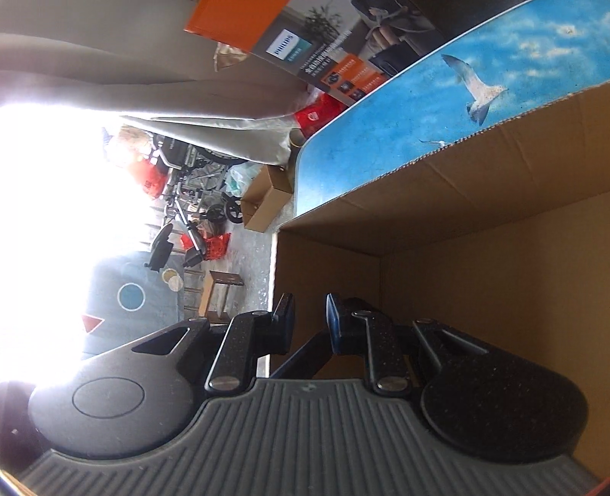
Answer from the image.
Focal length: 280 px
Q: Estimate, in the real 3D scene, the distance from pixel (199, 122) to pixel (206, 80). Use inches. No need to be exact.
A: 7 in
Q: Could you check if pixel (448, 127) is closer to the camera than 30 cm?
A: Yes
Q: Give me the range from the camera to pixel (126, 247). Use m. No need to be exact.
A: 1.90 m
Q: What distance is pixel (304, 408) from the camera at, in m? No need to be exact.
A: 0.05 m
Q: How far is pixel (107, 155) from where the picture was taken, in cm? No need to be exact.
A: 173 cm
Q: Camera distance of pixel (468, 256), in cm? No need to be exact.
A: 20 cm
